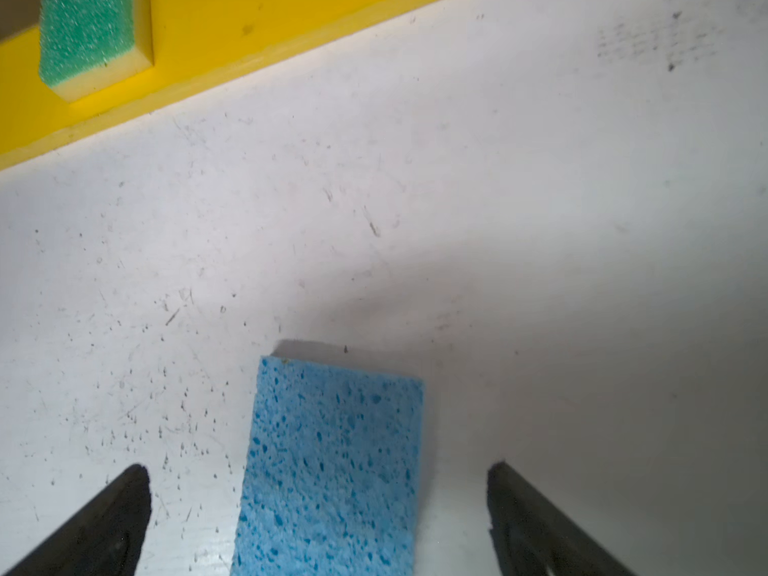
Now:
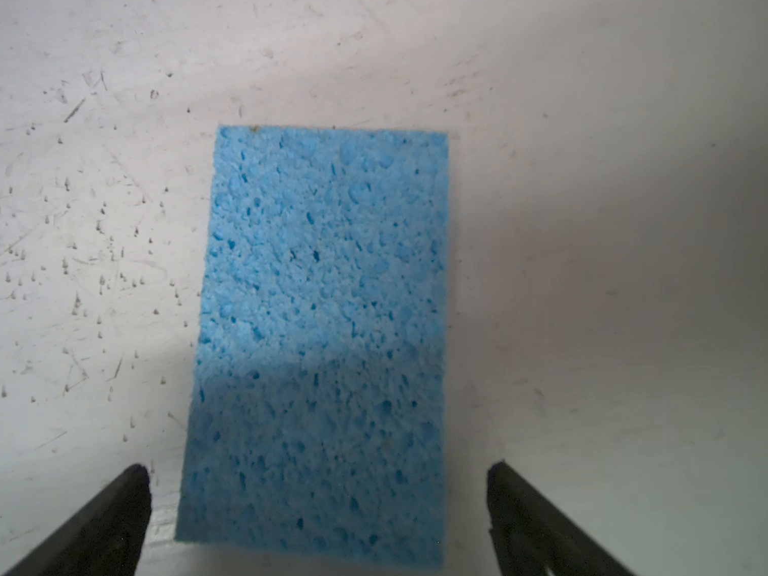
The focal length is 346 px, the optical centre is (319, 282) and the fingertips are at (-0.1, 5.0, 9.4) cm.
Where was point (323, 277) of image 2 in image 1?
[326, 484]
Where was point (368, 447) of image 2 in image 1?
out of view
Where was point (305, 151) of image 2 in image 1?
[318, 382]
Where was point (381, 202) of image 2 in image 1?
[371, 431]
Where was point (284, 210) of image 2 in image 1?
[302, 427]
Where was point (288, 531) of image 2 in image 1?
out of view
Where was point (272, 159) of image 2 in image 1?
[295, 386]
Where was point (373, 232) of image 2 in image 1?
[363, 454]
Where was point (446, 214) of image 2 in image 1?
[418, 448]
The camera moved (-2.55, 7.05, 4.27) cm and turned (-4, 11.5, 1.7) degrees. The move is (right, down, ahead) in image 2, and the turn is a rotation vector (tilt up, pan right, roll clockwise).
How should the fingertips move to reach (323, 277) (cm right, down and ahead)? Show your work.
In image 1: (326, 484)
Lens distortion: small, but non-square pixels can throw off triangulation
Depth by eye ≈ 10.4 cm
Right of the camera = (x - centre x) · depth / focal length = (323 - 319) · 10.4 / 346 = 0.1 cm
Down from the camera = (y - centre y) · depth / focal length = (277 - 282) · 10.4 / 346 = -0.2 cm
From the fingertips = (right, down, depth) - fingertips = (0.1, -0.2, 10.4) - (-0.1, 5.0, 9.4) = (0.2, -5.2, 1.0) cm
Between the fingers? no
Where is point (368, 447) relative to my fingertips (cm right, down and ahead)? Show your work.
In image 1: out of view, so can't triangulate
Depth by eye ≈ 9.7 cm
Right of the camera ≈ 1.4 cm
Down from the camera ≈ 4.3 cm
From the fingertips = (right, down, depth) - fingertips = (1.4, 4.3, 9.7) - (-0.1, 5.0, 9.4) = (1.5, -0.7, 0.3) cm
Between the fingers? maybe
